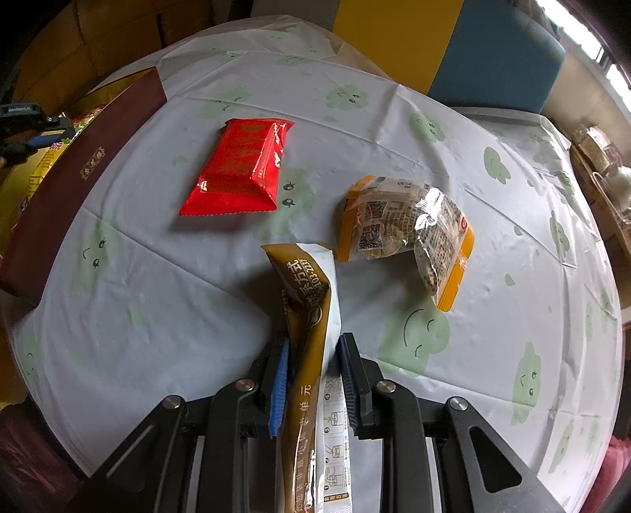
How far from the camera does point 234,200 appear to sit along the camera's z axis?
14.0 centimetres

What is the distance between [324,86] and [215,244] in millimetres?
227

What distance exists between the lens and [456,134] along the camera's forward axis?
21.2 centimetres

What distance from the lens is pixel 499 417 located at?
0.362 feet

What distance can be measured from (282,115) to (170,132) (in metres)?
0.110

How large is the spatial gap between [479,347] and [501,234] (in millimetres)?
108

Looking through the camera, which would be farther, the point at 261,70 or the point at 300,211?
the point at 261,70

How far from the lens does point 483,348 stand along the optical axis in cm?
12.9

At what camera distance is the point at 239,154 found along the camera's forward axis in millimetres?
148

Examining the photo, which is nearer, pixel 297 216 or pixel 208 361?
pixel 208 361

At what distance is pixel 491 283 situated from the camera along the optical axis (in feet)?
0.485

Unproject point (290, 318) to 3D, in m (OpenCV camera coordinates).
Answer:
(-0.011, 0.021, 0.116)

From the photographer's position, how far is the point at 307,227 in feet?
0.486

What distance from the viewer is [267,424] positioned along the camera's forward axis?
0.208 feet

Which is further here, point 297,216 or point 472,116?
point 472,116

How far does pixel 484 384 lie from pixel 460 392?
0.074 ft

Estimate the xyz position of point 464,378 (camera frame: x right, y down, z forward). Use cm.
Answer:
(9.5, 6.5, 12.1)

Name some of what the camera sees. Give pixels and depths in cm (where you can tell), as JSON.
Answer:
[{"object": "red packet", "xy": [240, 170], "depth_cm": 14.4}, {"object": "orange-edged clear packet", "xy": [406, 229]}, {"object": "table", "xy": [512, 237], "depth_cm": 16.7}, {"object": "gold-and-white sachet", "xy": [311, 316], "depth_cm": 11.1}]
